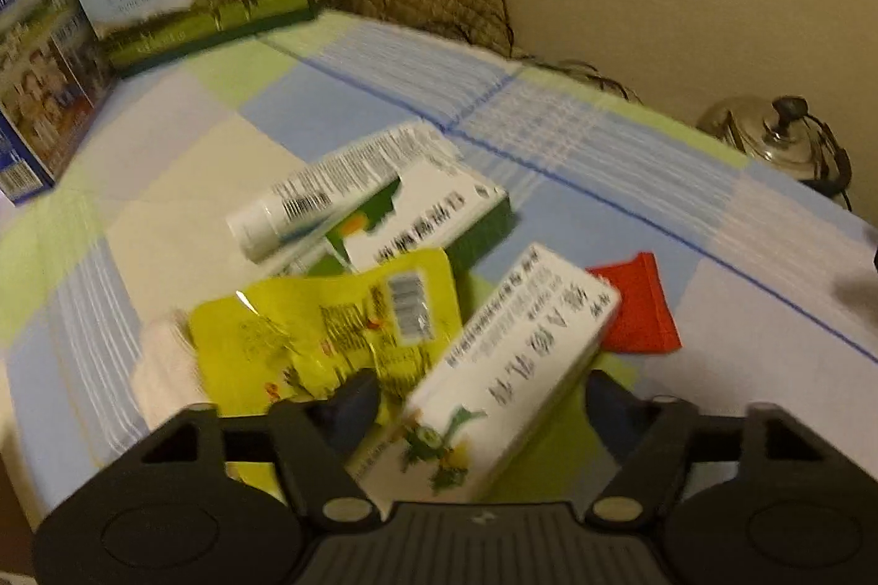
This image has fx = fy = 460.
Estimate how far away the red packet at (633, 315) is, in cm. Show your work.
Real span ≈ 3.9 cm
Edge pixels: (618, 262), (644, 354)
Apparent span = √((644 − 618)² + (354 − 262)²) = 96 px
Depth = focal length × real span ÷ apparent span = 460 × 3.9 ÷ 96 = 18.7 cm
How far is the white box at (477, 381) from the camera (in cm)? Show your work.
Real span ≈ 3.9 cm
Edge pixels: (443, 353), (535, 428)
Apparent span = √((535 − 443)² + (428 − 353)²) = 119 px
Depth = focal length × real span ÷ apparent span = 460 × 3.9 ÷ 119 = 15.1 cm
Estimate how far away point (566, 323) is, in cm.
14.8
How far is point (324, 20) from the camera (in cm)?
37.9
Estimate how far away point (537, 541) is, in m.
0.054
